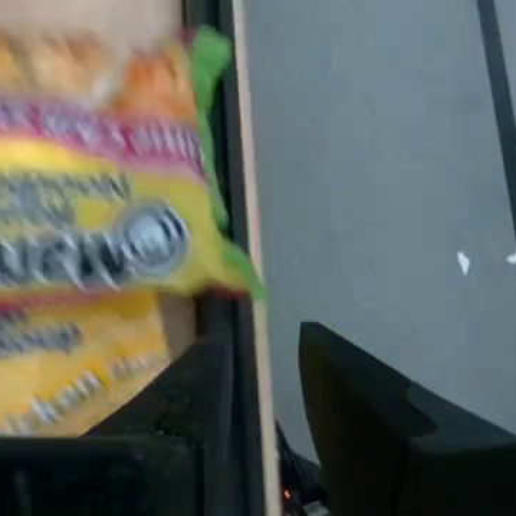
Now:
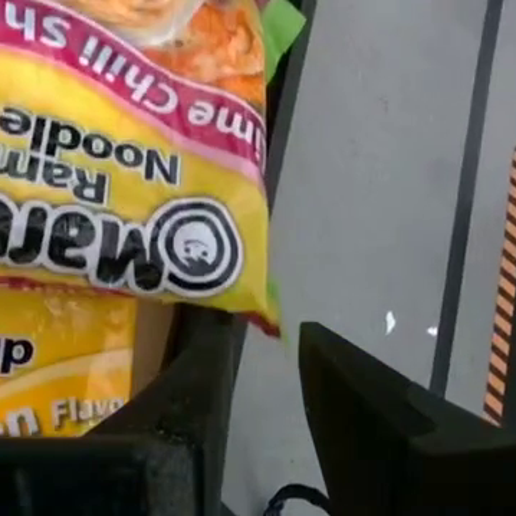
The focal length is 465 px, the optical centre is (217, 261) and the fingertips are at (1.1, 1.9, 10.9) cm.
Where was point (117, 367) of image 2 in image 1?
[150, 330]
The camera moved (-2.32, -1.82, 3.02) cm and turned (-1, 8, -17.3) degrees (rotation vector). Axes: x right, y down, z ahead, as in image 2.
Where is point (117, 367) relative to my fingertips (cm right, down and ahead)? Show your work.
In image 1: (150, 330)
Lens distortion: small
Corrected for the turn = (150, 330) rotated by (1, -8, 17.3) degrees = (66, 290)
Disparity in y = 290 − 367 = -77 px
Pixels from centre = 290 − 261 = 29 px
Depth = (focal length × move down − pixels from centre × move ahead) ÷ disparity = (465 × (-1.82) − 29 × 3.02) ÷ (-77) = (-846.3 − 87.58) ÷ (-77) = -933.88 ÷ (-77) = 12.1 cm
Right of the camera = (x − centre x) × depth ÷ focal length = (117 − 217) × 12.1 ÷ 465 = -2.6 cm
Down from the camera = (y − centre y) × depth ÷ focal length = (367 − 261) × 12.1 ÷ 465 = 2.8 cm
From the fingertips = (right, down, depth) − fingertips = (-2.6, 2.8, 12.1) − (1.1, 1.9, 10.9) = (-3.7, 0.9, 1.2) cm
Is that point where the fingertips would close? maybe
